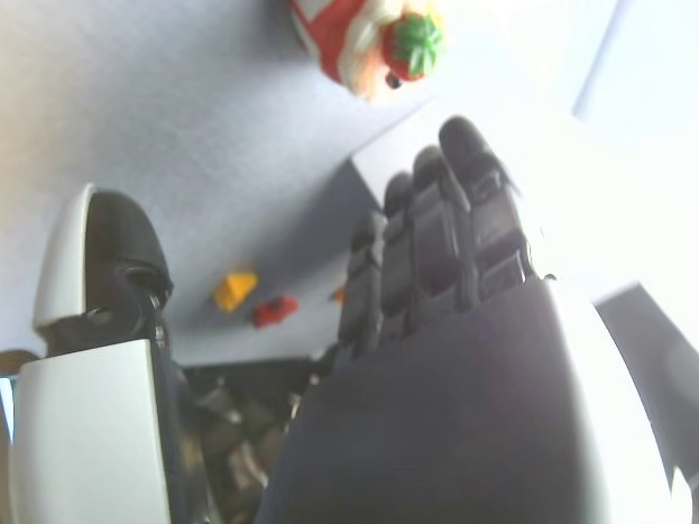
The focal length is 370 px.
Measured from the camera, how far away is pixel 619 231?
218 mm

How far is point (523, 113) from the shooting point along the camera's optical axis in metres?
0.257

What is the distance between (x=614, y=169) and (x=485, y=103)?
0.098m

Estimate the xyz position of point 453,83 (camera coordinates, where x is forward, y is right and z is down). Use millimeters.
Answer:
(276, 78, -133)

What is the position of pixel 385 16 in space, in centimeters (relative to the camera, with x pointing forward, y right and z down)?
(14.3, 1.4, -9.3)

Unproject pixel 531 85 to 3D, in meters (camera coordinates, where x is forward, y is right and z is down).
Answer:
(0.260, 0.130, -0.126)

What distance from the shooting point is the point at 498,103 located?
26.3 cm

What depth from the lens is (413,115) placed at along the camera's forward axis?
0.924 feet

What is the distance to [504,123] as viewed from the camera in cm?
25.9

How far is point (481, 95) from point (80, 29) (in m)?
0.235

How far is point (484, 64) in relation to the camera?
273 mm

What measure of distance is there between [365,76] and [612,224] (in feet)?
0.582

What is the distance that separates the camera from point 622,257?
212 mm

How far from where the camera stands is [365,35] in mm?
147

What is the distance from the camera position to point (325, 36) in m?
0.157

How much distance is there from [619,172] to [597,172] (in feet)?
0.044
